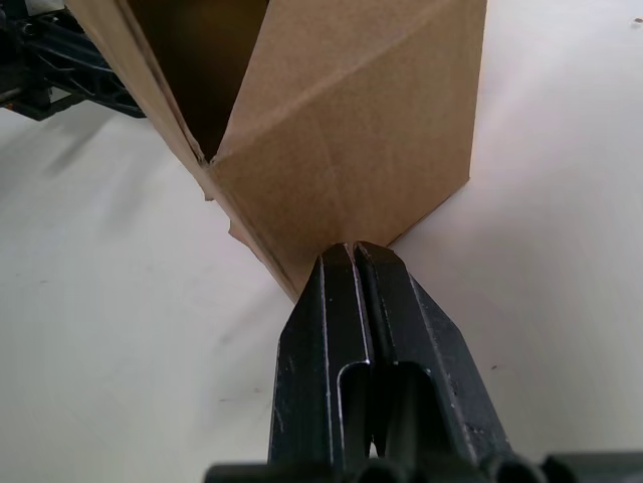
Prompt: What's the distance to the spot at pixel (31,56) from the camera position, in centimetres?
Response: roughly 16.2 cm

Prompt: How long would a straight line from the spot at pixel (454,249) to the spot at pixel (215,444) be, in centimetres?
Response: roughly 8.2 cm

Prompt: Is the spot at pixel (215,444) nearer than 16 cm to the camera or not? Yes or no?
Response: yes

